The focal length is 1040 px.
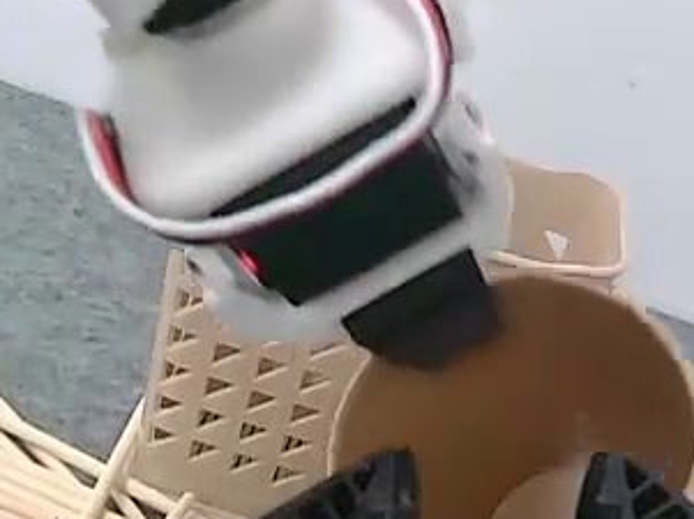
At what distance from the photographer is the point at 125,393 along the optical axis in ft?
1.51

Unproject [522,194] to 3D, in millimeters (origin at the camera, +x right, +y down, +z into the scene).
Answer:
(66, -25, 390)

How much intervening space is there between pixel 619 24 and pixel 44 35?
1.089 ft

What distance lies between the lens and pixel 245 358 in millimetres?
368

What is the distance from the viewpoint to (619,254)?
335 mm

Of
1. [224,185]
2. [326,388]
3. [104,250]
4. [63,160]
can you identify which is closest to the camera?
[224,185]

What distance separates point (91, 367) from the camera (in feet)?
1.54

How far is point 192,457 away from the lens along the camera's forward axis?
1.307 ft

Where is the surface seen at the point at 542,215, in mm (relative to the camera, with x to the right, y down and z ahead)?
(74, -17, 392)

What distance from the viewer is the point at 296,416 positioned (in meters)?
0.38

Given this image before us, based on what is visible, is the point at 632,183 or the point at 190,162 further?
the point at 632,183

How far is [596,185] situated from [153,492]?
203 millimetres

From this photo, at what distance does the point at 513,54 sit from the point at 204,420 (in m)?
0.30

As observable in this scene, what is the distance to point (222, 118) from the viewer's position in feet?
0.49

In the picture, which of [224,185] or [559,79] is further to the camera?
[559,79]

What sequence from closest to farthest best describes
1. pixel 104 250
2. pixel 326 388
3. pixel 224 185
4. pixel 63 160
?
pixel 224 185
pixel 326 388
pixel 104 250
pixel 63 160

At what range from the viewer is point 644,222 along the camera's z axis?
0.62m

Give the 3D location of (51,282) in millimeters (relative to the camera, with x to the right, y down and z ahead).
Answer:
(-135, 11, 510)

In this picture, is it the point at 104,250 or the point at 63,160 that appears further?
the point at 63,160

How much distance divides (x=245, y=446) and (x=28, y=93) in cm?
34.6

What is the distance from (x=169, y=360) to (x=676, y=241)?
1.186 ft

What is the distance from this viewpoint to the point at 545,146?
0.61m

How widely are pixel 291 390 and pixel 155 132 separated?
22.9cm
